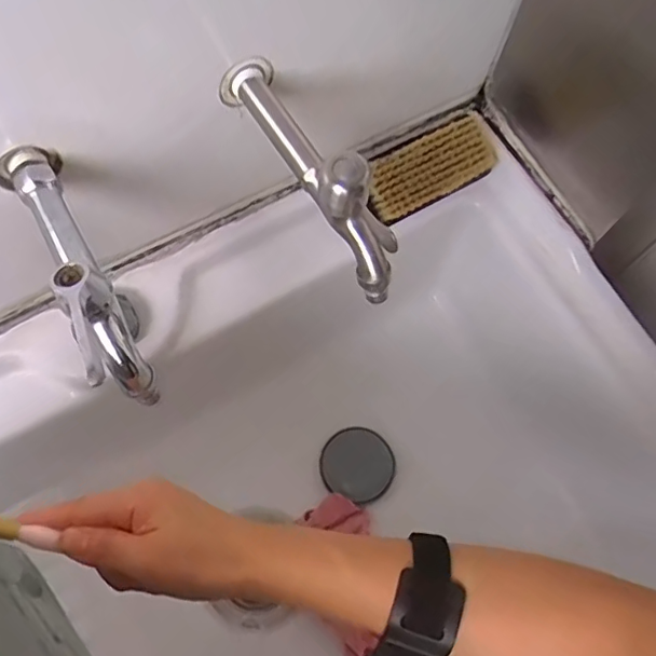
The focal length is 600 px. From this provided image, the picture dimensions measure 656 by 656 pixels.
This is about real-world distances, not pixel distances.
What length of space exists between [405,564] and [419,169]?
13.58 inches

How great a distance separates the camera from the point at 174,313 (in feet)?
1.680

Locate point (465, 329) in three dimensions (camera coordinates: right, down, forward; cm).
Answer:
(16.6, 0.2, 72.5)

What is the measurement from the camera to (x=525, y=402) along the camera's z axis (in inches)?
26.40

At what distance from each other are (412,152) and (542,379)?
27.8 centimetres

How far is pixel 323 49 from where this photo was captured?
0.544 metres

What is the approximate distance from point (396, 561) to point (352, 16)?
0.451 m

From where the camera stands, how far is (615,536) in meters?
0.616

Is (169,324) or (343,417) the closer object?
(169,324)

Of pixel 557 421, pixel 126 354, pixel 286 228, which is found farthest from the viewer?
pixel 557 421

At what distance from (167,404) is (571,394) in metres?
0.398

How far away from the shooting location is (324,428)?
676 mm

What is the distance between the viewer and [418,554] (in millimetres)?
331

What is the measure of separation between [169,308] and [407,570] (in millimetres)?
297

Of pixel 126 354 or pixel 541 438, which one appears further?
pixel 541 438

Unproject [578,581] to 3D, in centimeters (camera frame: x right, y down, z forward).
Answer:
(13.3, 13.4, 31.8)

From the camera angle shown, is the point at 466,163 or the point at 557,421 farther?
the point at 557,421

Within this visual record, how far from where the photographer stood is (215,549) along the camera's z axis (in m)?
0.325

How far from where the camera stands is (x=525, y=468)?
66.1cm

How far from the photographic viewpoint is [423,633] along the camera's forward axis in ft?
1.021

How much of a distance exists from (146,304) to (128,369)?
0.595ft

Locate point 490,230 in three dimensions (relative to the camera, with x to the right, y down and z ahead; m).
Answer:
(0.164, -0.098, 0.606)

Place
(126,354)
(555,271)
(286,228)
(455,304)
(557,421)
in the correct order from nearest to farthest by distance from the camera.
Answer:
(126,354) < (286,228) < (555,271) < (557,421) < (455,304)
